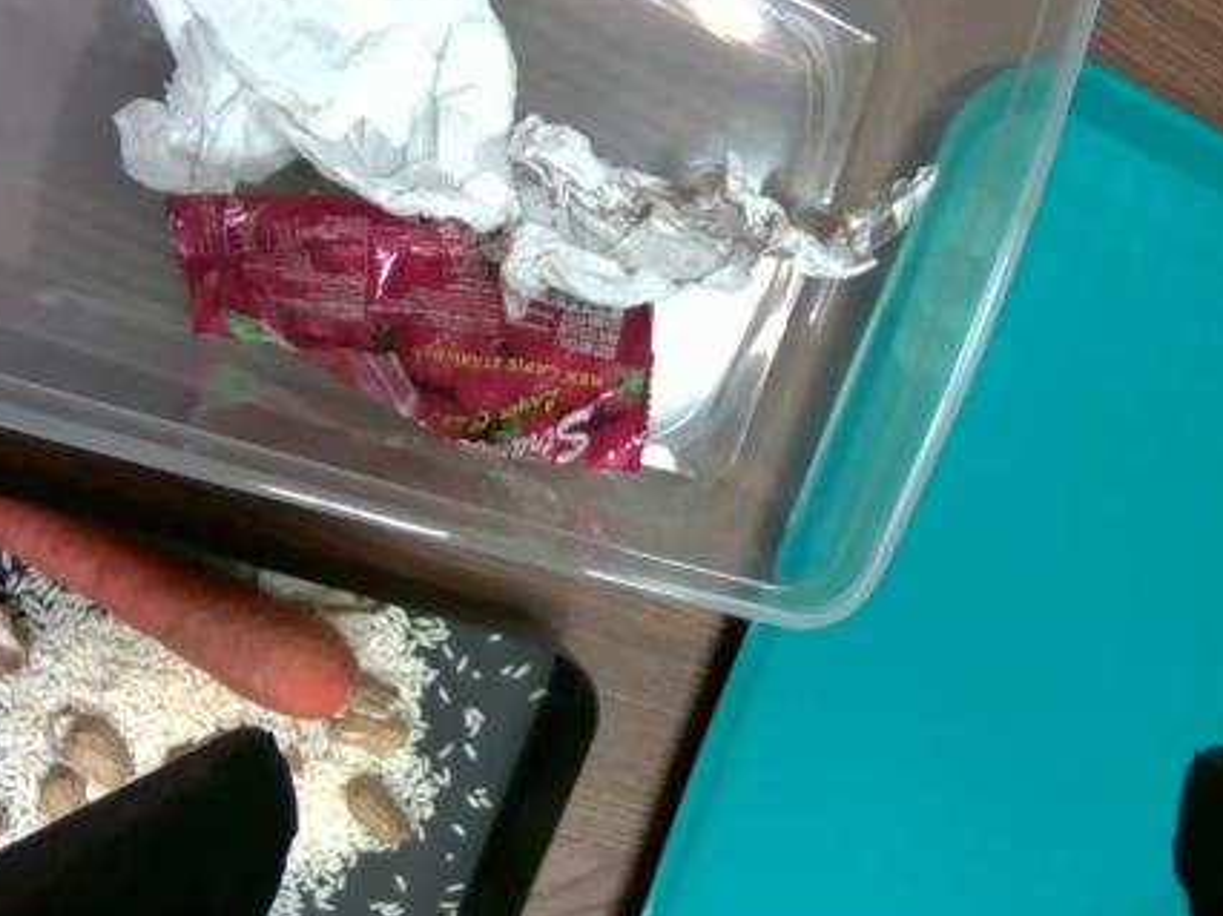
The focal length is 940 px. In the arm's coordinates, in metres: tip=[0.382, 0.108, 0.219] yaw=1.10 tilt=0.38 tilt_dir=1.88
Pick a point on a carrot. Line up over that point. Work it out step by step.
Carrot: pixel (279, 659)
Going straight down, the gripper lands at: (562, 453)
Error right in the image ~ -0.081 m
Error up in the image ~ -0.061 m
Image right, in the arm's axes = (cos(yaw), sin(yaw)) = (cos(1.10), sin(1.10)) = (0.454, 0.891)
Image up, in the arm's axes = (-sin(yaw), cos(yaw)) = (-0.891, 0.454)
Move = error right * image right + error up * image up = -0.081 * (0.454, 0.891) + (-0.061) * (-0.891, 0.454) = (0.018, -0.100) m
Goal = tip + move = (0.382, 0.108) + (0.018, -0.100) = (0.400, 0.008) m
Length of the move = sqrt(0.018**2 + (-0.100)**2) = 0.102 m
Lined up before the move (within 0.02 m)? 0.102 >= 0.02, so no
